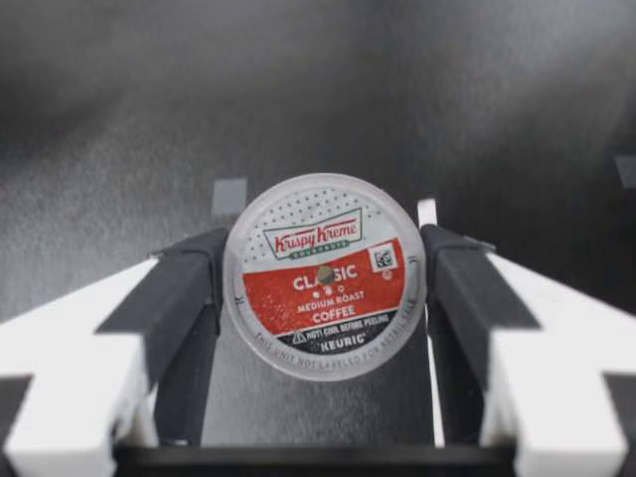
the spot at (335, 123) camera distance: 14.3 in
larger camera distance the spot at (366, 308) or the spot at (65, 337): the spot at (366, 308)
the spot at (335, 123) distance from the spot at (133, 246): 5.2 in
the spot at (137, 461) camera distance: 2.4 in
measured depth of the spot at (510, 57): 14.5 in
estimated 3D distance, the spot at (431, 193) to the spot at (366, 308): 8.8 in
